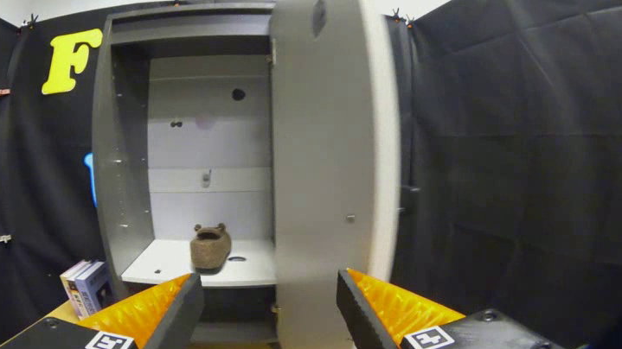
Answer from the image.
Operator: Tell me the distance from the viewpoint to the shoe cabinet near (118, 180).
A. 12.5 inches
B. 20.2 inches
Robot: B.
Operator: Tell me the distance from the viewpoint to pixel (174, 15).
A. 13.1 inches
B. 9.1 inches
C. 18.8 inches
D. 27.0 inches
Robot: C.
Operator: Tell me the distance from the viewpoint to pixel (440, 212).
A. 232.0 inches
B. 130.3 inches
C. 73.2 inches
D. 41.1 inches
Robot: D.
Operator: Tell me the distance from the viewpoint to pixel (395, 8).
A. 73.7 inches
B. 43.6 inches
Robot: B.
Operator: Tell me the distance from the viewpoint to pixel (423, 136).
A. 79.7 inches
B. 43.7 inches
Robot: B.
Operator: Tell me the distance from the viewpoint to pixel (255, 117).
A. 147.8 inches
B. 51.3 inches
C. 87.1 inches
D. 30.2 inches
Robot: D.
